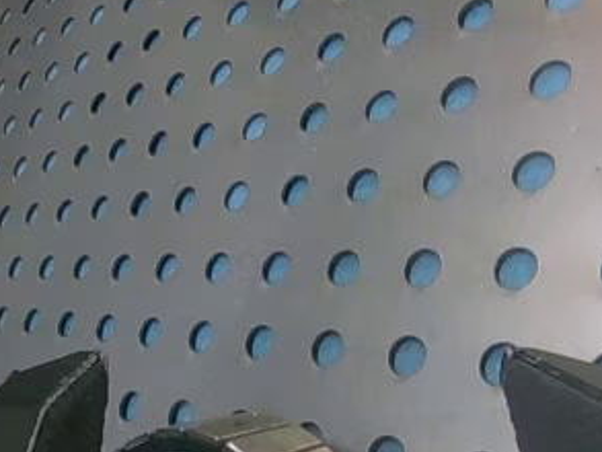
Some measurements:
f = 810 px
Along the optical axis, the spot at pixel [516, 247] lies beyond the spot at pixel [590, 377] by 1.3 inches.
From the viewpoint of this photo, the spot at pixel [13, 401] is 3.2 inches away.
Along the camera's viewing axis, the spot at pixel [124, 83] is 8.7 inches out.
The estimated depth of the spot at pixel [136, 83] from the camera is 8.6 inches.
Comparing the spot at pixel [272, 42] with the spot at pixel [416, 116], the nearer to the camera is the spot at pixel [416, 116].
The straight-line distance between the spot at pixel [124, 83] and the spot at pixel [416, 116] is 3.8 inches.
